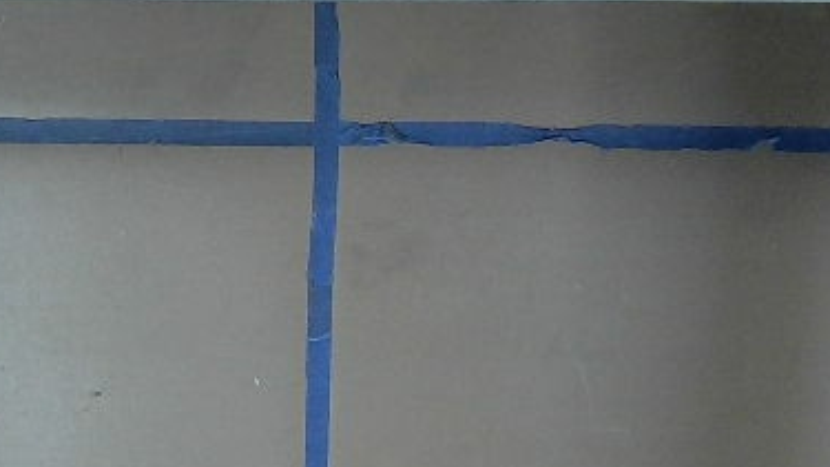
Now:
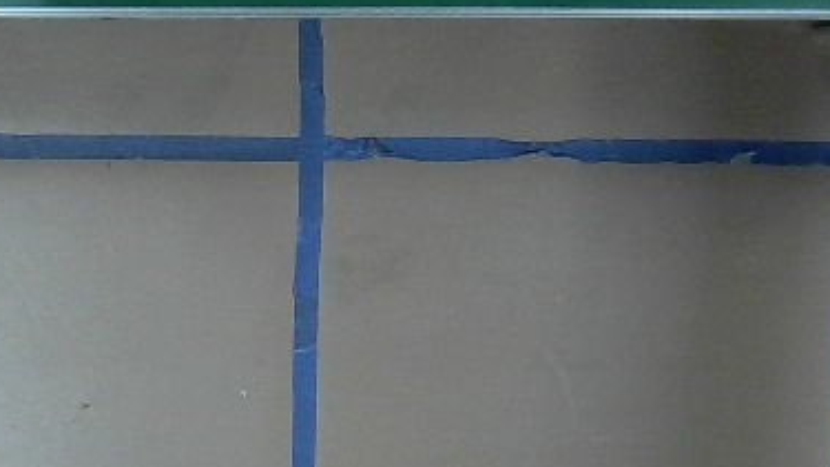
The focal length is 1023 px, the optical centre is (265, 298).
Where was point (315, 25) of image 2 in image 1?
[330, 7]
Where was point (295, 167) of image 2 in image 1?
[310, 152]
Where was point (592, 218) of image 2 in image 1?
[610, 205]
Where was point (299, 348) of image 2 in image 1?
[313, 336]
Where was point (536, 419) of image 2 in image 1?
[553, 409]
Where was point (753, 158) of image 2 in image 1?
[776, 145]
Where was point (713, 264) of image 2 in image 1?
[734, 252]
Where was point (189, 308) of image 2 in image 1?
[201, 295]
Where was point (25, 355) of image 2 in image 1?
[36, 342]
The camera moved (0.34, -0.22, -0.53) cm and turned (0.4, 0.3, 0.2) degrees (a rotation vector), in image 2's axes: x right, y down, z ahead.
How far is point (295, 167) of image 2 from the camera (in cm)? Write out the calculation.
In image 1: (310, 152)
Lens distortion: small
With the camera's turn undone = (310, 152) rotated by (-0.4, -0.3, -0.2) degrees = (304, 159)
Disparity in x = 304 - 295 = 9 px, too small to triangulate
Depth by eye: about 41.9 cm
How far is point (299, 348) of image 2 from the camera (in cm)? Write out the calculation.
In image 1: (313, 336)
Lens distortion: small
With the camera's turn undone = (313, 336) rotated by (-0.4, -0.3, -0.2) degrees = (308, 343)
Disparity in x = 308 - 299 = 9 px, too small to triangulate
Depth by eye: about 43.3 cm
